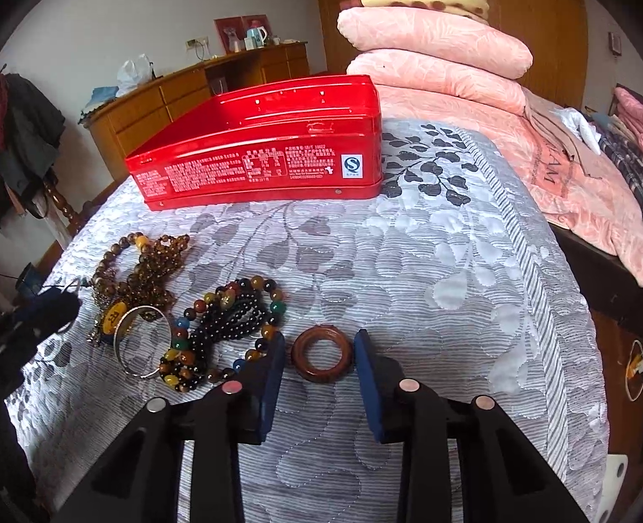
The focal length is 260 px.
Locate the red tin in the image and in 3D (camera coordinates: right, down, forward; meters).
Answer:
[261, 153], at (-0.045, -0.081, 0.179)

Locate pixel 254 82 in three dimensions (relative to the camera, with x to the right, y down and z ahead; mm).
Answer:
(-582, -1591, 1838)

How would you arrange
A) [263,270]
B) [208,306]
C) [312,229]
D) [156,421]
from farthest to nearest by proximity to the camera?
1. [312,229]
2. [263,270]
3. [208,306]
4. [156,421]

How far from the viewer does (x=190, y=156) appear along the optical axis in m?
0.183

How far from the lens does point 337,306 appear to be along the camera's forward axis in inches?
5.49

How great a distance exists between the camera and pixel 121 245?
19.7cm

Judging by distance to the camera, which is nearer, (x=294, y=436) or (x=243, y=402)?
(x=243, y=402)

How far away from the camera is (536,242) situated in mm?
152

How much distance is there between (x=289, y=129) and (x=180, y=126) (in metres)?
0.213

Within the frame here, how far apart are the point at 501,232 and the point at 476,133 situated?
236 mm

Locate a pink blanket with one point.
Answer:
(567, 170)

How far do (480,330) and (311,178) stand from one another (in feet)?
0.512

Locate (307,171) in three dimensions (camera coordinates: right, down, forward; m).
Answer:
(-0.010, -0.068, 0.188)

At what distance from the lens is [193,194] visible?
0.215 metres

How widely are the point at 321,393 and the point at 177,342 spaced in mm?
78

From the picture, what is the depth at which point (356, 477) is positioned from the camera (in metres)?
0.080

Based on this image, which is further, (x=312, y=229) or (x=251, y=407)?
(x=312, y=229)

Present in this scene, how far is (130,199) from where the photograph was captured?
0.272 metres

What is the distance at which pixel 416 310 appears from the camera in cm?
13.1
